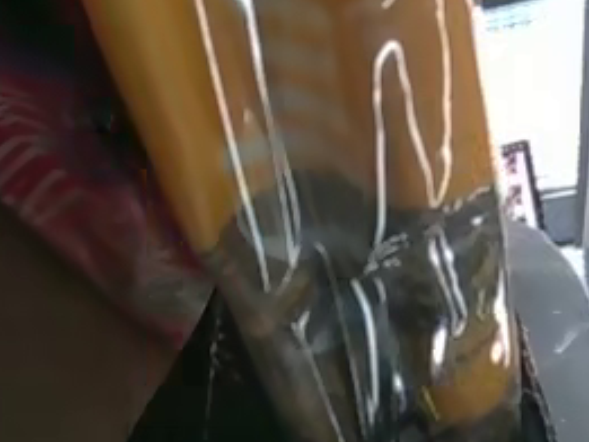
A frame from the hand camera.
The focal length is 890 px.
What's the distance to point <377, 368> from the camera position? (in cm) Round it. Just the number. 6
depth of point <217, 425>
(in cm) Round it. Just the number. 7
Point <468, 213> — depth? (in cm) Round it. Just the number. 6
How far is point <183, 197> from where the picture was taken? (in cm) Round it. Just the number. 6
Say the depth of point <211, 368>. (in cm) Round it. Just the number. 7
